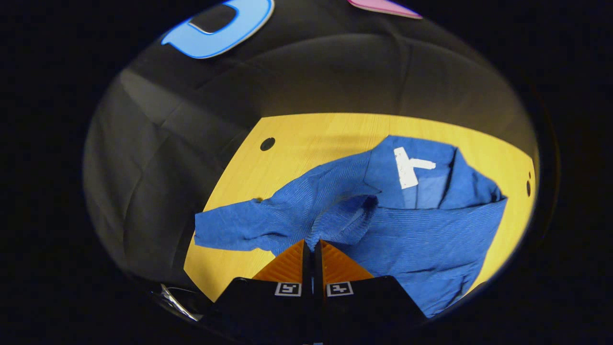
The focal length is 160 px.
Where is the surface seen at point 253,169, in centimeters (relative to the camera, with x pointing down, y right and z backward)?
(-2.1, -15.7, -42.2)

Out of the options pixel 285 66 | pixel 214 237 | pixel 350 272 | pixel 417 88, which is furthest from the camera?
pixel 214 237

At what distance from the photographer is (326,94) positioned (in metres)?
0.332

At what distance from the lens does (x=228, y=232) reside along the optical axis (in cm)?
34.0

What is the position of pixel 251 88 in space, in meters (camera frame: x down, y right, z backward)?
(-0.289, -0.164, -0.354)

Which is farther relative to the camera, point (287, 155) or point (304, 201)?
point (287, 155)

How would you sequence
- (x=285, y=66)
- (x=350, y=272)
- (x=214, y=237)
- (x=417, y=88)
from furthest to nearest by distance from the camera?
(x=214, y=237) > (x=285, y=66) > (x=417, y=88) > (x=350, y=272)

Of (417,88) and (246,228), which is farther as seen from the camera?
(246,228)

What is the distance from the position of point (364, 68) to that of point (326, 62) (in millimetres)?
77

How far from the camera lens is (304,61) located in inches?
9.22

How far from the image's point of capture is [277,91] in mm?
355

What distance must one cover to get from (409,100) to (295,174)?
0.338m

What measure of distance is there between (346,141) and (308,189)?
158 millimetres

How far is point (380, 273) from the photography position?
0.170 m

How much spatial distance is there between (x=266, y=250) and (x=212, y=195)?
31.2cm

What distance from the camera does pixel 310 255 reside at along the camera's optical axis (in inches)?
4.19

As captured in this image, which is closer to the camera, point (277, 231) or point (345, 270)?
point (345, 270)

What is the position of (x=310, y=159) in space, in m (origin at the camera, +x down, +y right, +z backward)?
(-0.044, 0.006, -0.359)

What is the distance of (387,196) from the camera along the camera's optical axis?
236 mm

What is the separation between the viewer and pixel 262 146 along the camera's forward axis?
462 millimetres

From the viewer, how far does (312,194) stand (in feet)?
1.002

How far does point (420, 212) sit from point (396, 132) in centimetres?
21.5

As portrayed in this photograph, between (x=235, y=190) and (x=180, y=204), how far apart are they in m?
0.603
